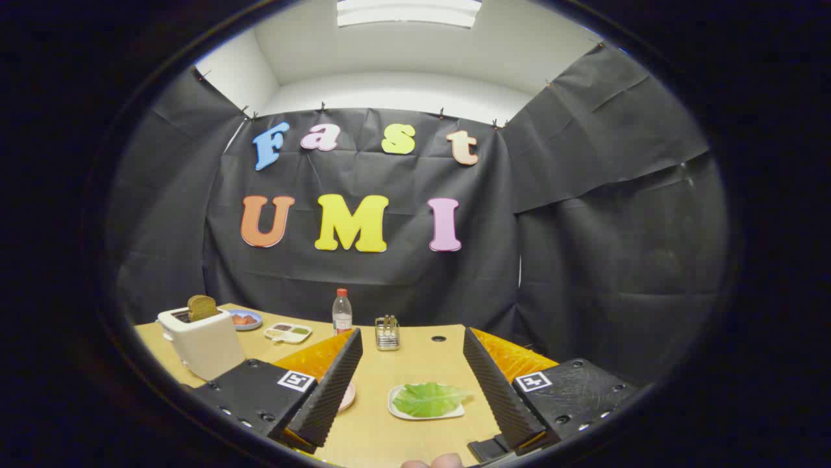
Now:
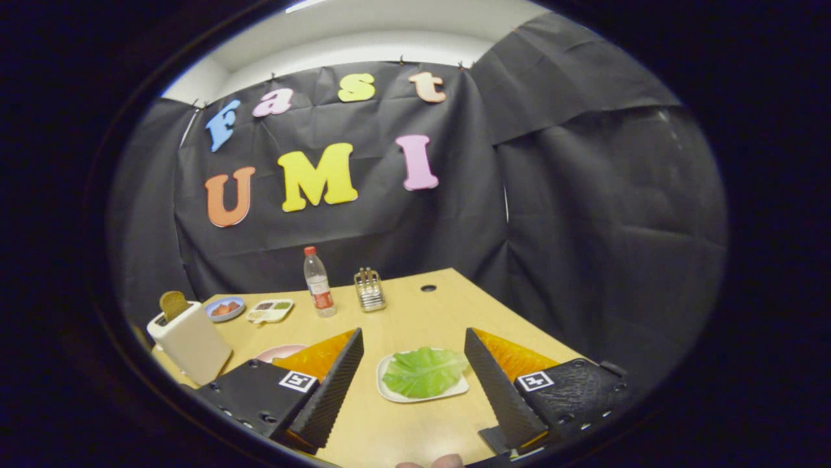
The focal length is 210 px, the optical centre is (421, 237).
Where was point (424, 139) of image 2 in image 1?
[454, 203]
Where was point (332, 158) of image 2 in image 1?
[368, 208]
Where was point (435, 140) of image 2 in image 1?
[463, 205]
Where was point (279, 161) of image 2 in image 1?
[319, 200]
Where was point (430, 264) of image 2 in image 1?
[442, 319]
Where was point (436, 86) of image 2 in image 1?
[470, 147]
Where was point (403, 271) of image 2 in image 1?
[417, 321]
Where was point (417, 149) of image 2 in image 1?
[446, 212]
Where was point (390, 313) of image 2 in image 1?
[402, 354]
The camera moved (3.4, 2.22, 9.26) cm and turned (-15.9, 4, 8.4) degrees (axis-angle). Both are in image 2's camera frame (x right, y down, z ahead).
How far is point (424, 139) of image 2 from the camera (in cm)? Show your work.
In image 1: (454, 203)
Lens distortion: too large to triangulate
Estimated depth ≈ 90.3 cm
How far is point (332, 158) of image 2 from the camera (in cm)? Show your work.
In image 1: (368, 208)
Lens distortion: too large to triangulate
Estimated depth ≈ 81.6 cm
